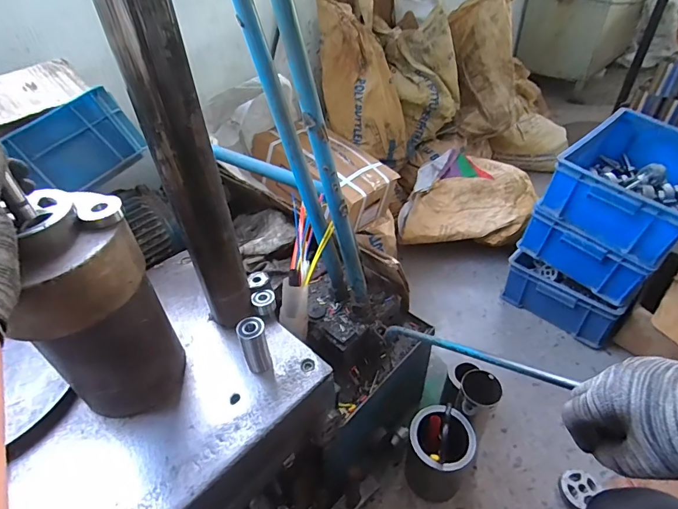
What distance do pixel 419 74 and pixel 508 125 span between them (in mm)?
425

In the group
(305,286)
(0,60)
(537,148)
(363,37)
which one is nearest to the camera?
(305,286)

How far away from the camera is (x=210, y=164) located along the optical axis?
0.477m

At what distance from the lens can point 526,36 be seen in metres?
2.402

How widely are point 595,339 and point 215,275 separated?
1.021 m

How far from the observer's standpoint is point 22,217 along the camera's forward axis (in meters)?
0.382

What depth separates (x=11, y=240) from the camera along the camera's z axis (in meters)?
0.317

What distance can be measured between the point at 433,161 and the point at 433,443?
1.011 m

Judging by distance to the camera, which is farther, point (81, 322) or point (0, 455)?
point (81, 322)

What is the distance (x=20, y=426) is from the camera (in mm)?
508

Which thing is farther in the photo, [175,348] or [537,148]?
[537,148]

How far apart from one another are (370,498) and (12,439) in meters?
0.637

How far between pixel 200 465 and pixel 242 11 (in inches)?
21.25

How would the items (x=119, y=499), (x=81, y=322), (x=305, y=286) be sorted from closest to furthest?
(x=81, y=322) < (x=119, y=499) < (x=305, y=286)

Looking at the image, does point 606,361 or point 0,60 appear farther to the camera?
point 606,361

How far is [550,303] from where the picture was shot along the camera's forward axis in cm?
113.2

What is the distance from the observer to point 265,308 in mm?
639

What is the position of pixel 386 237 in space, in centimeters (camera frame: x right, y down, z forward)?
(14.0, -5.1, 120.9)

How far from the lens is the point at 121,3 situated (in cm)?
34.7

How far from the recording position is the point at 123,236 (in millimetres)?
413

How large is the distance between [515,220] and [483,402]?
0.696 meters

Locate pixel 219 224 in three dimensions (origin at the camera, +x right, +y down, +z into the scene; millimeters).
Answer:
(-148, -37, 516)

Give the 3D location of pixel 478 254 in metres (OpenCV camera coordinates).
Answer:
(0.467, 0.001, 1.364)
